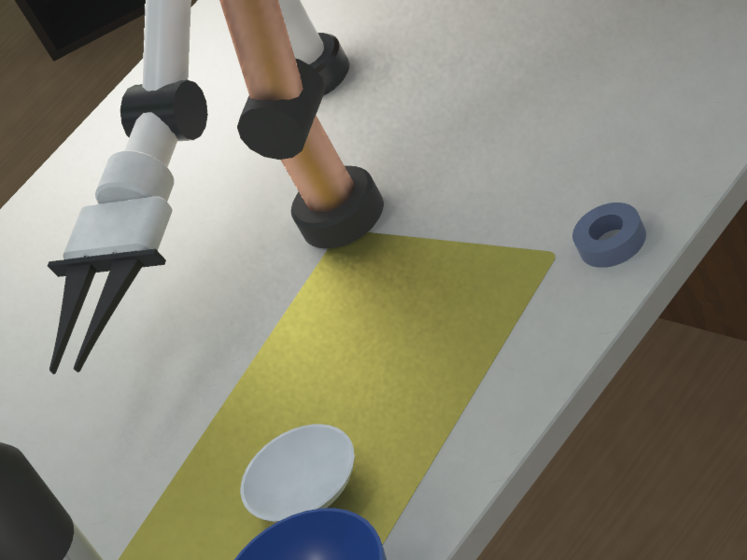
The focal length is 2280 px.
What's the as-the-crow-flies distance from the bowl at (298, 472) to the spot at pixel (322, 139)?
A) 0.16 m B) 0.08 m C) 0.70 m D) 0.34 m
D
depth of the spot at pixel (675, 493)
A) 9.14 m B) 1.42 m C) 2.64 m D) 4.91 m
C
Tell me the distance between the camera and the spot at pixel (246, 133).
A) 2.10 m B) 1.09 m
A
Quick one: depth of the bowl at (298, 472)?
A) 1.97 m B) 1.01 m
A
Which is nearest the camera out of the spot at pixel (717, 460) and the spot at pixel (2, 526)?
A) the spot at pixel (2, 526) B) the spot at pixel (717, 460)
A
